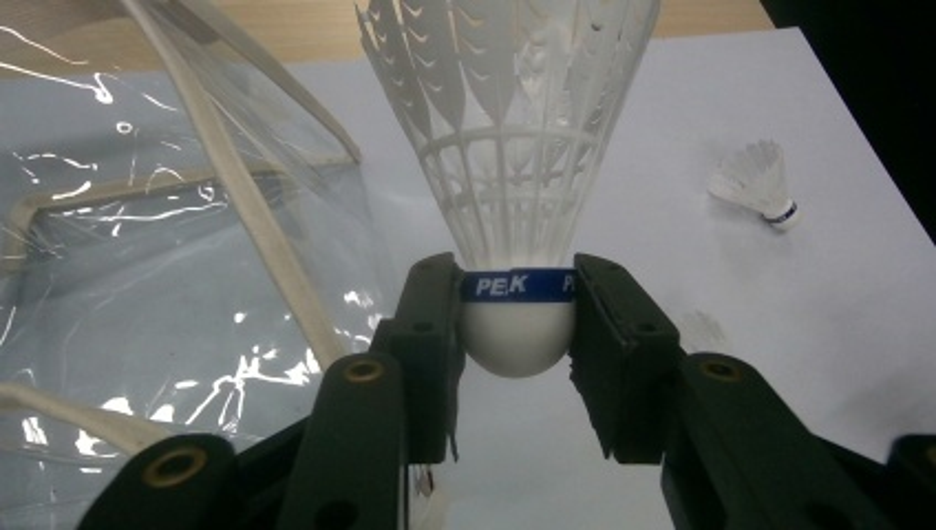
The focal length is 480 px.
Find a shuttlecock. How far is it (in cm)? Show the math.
Pixel: (749, 177)
Endpoints: (749, 208), (781, 148)
Size in pixels = sqrt((781 - 749)^2 + (208 - 148)^2) = 68 px
True size ≈ 5.6 cm
Depth = focal length * true size / size in pixels = 480 * 5.6 / 68 = 39.5 cm
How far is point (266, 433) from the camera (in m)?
0.288
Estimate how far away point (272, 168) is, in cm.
34.2
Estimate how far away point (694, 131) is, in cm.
46.1
